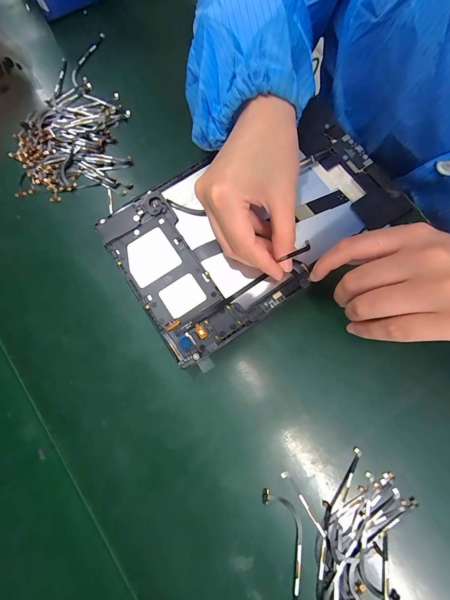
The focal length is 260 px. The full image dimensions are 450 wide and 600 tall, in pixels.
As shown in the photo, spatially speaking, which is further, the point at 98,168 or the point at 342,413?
the point at 98,168

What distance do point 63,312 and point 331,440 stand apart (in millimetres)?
265

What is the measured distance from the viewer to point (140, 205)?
23.7 centimetres

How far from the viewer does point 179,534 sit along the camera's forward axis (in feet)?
0.679

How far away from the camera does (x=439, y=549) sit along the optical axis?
0.651 feet

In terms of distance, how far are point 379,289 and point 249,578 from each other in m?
0.235

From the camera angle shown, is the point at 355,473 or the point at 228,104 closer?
the point at 228,104

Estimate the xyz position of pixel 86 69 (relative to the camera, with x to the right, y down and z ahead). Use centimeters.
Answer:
(-16.2, -27.0, 30.5)

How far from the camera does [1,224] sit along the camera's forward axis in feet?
0.878

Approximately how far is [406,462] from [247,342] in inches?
6.26

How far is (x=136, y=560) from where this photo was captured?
20.3 cm

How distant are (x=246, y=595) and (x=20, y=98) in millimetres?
541

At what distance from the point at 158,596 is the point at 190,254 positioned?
0.270m

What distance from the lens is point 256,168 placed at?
16.7cm

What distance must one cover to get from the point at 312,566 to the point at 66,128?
46.8 centimetres

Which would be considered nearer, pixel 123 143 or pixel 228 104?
pixel 228 104

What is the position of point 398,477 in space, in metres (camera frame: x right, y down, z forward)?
(0.138, 0.141, 0.207)

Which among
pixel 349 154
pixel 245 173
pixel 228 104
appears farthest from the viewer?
pixel 349 154

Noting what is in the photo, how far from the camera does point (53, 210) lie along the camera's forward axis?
10.65 inches

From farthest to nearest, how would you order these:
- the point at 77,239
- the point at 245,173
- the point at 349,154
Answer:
the point at 77,239
the point at 349,154
the point at 245,173

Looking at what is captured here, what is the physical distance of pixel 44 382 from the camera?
0.229 metres

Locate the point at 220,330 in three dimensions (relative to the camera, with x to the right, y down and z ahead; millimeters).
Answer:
(-4, 24, 212)

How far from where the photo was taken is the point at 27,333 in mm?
242
